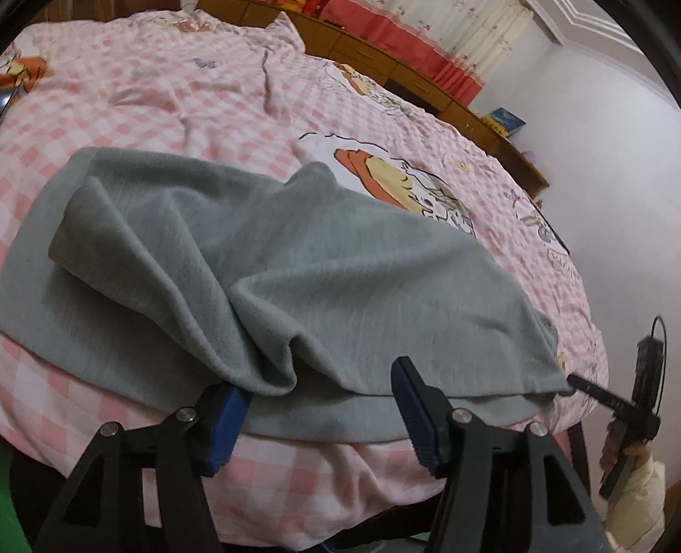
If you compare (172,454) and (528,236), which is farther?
(528,236)

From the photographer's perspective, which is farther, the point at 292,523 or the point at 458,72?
the point at 458,72

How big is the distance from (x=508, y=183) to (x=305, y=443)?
1.02 meters

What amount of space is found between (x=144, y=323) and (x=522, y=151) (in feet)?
9.80

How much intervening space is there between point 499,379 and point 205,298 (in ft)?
0.87

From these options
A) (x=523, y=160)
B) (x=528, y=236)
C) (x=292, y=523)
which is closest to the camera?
(x=292, y=523)

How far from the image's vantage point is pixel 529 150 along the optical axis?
2.00 metres

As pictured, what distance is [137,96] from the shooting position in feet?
0.71

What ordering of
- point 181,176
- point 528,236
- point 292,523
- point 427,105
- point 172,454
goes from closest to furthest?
point 172,454, point 292,523, point 181,176, point 528,236, point 427,105

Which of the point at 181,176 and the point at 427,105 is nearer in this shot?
the point at 181,176

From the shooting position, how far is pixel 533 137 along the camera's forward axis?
77.26 inches

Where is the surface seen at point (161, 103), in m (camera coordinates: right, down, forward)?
(-0.212, -0.217, 0.236)

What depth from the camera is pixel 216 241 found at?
0.14 metres

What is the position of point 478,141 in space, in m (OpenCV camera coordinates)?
(1.270, -1.236, 2.078)

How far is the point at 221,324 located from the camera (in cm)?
11.1

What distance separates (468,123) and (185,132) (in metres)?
2.63

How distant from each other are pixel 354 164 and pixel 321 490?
34.6 cm

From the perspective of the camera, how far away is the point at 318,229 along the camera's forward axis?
0.601 ft

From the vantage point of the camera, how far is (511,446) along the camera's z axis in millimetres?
63

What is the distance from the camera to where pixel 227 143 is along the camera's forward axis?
8.27 inches

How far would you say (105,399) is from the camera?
90 millimetres

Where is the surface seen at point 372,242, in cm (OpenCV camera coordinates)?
(2.4, -2.5, 20.2)

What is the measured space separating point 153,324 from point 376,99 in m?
0.82
